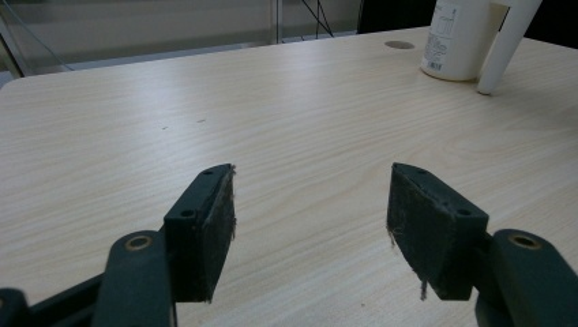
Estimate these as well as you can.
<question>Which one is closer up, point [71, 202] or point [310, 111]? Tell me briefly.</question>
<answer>Of point [71, 202] and point [310, 111], the shallower in depth is point [71, 202].</answer>
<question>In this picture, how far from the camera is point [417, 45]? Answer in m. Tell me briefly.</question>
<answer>Point [417, 45] lies at roughly 0.488 m from the camera.</answer>
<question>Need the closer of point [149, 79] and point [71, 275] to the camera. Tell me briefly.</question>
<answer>Between point [149, 79] and point [71, 275], the one closer to the camera is point [71, 275].</answer>
